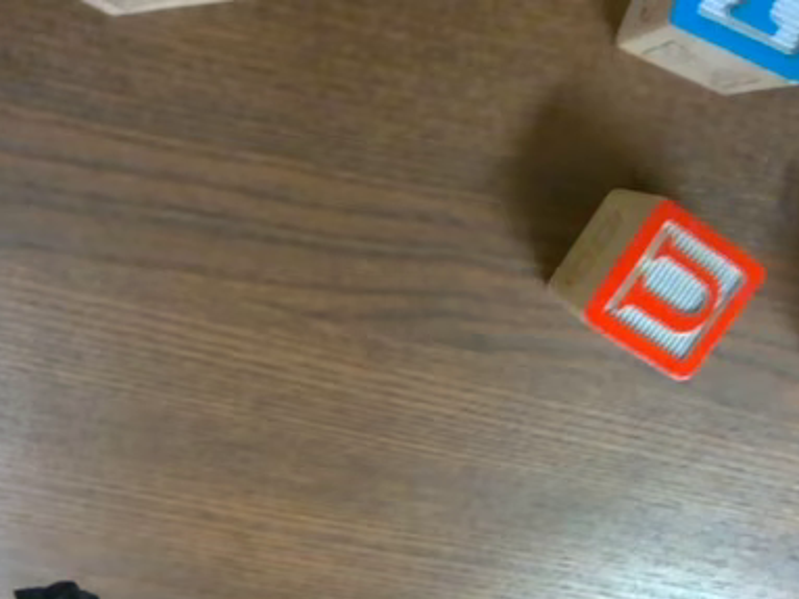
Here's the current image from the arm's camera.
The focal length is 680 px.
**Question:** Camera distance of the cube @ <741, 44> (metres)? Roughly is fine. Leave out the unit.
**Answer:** 0.13

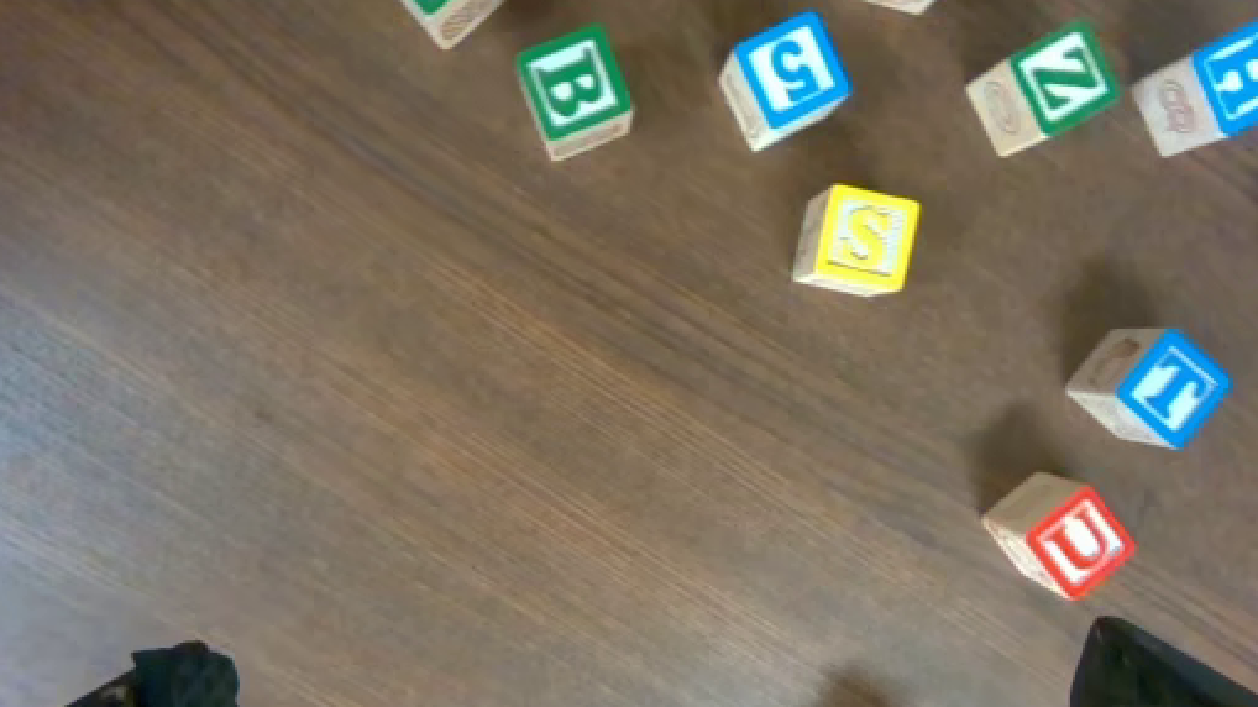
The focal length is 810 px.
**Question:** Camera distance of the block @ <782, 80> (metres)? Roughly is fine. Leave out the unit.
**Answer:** 0.26

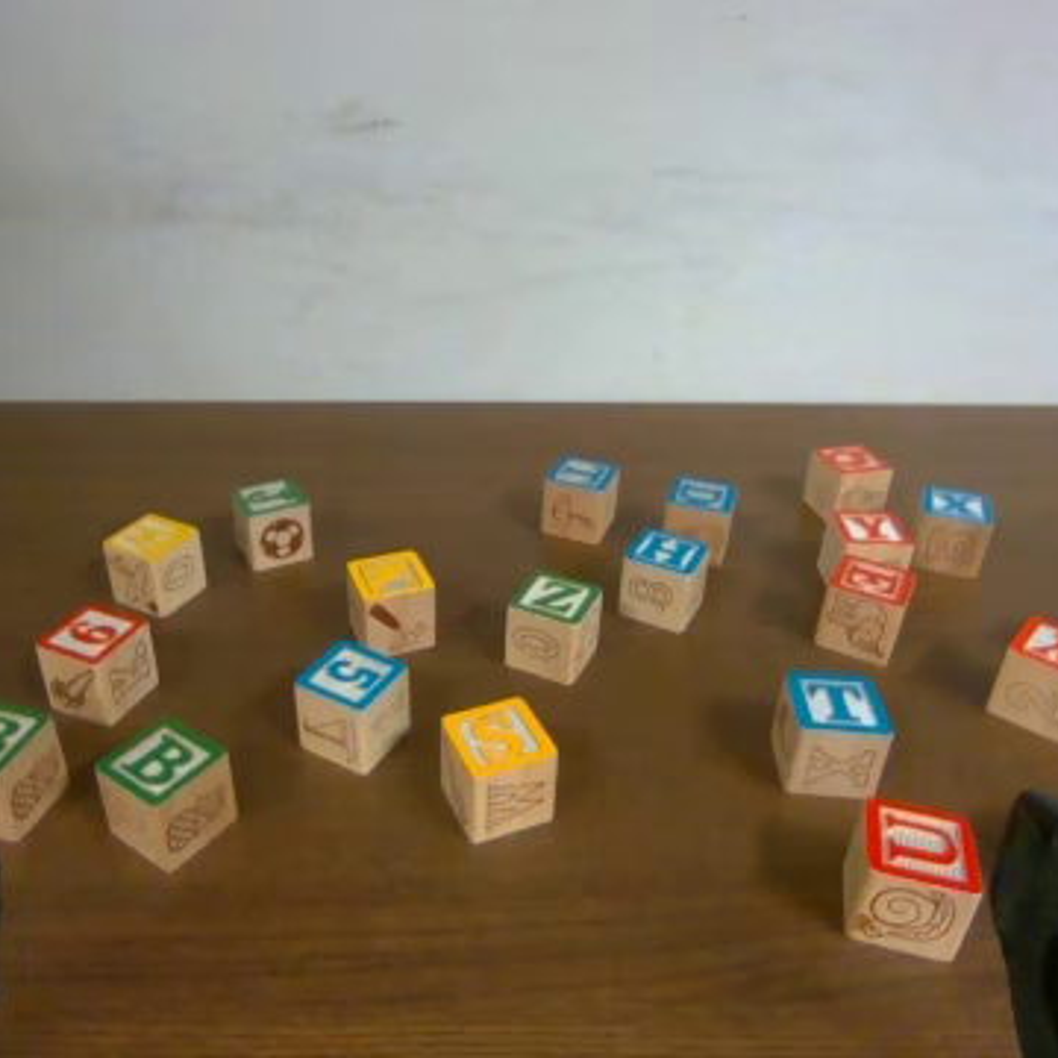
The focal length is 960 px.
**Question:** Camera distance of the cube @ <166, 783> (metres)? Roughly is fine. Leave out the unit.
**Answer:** 0.29

